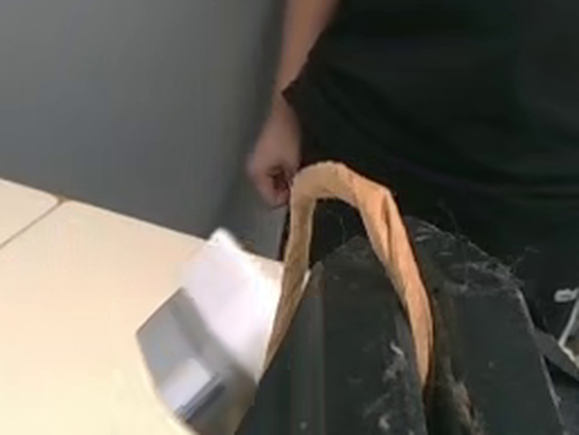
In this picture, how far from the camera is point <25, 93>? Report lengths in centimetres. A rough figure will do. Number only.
94
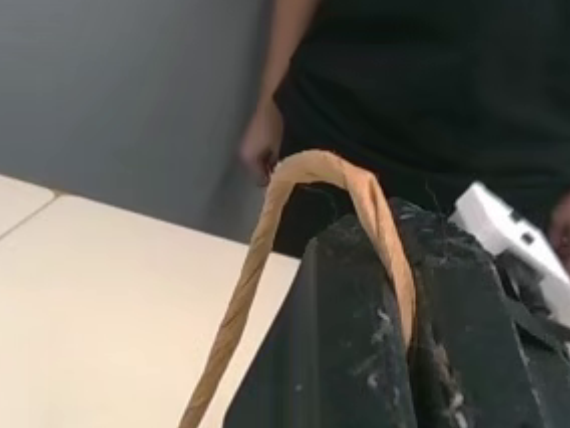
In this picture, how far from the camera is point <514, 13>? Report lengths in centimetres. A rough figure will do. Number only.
85
